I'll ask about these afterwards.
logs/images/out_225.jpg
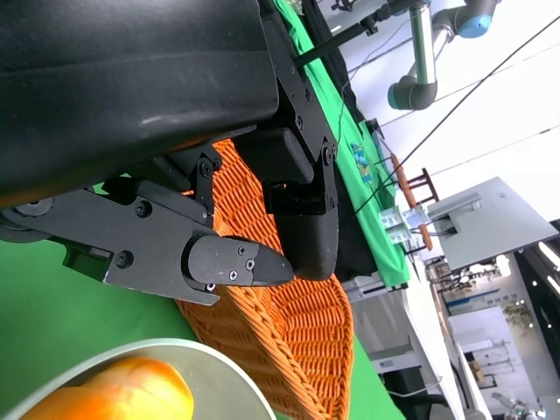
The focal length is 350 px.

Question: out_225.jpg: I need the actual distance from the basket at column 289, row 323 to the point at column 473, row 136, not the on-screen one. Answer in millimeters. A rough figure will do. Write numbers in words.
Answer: one thousand eight hundred twenty-nine millimetres

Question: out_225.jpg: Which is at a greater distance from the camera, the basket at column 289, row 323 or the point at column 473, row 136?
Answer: the point at column 473, row 136

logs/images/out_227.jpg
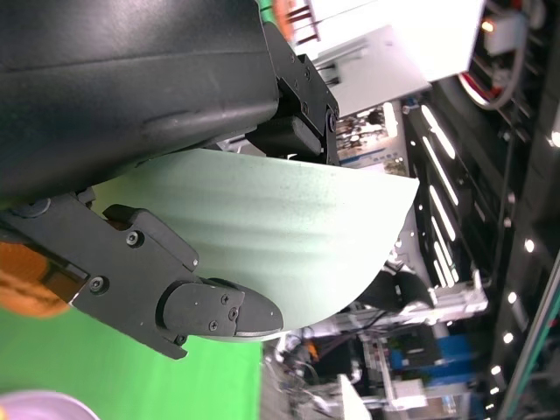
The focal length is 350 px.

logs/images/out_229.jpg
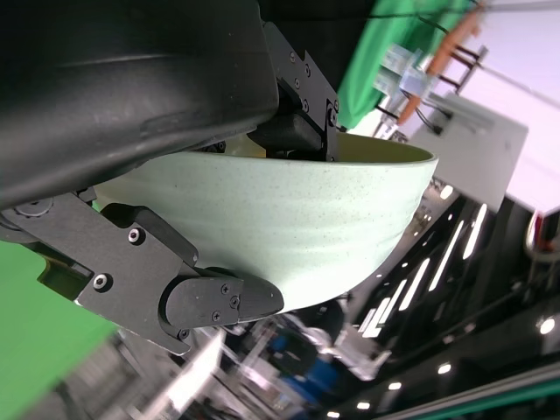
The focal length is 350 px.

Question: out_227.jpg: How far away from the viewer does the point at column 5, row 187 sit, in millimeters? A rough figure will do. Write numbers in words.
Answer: fifty-three millimetres

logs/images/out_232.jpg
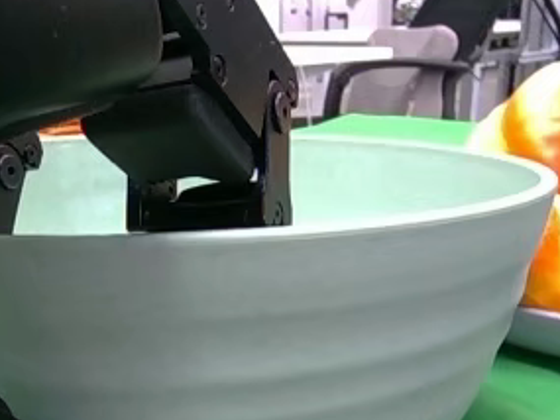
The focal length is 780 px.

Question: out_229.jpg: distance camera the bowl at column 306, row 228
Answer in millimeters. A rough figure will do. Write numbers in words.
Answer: one hundred seventeen millimetres

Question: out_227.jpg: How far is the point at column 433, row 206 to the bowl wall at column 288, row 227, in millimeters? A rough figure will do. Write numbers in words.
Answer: five thousand nine hundred thirty millimetres

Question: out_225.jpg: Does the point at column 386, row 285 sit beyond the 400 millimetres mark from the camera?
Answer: yep

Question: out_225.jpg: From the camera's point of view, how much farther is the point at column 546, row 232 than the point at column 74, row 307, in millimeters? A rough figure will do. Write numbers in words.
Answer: eight hundred eighty millimetres

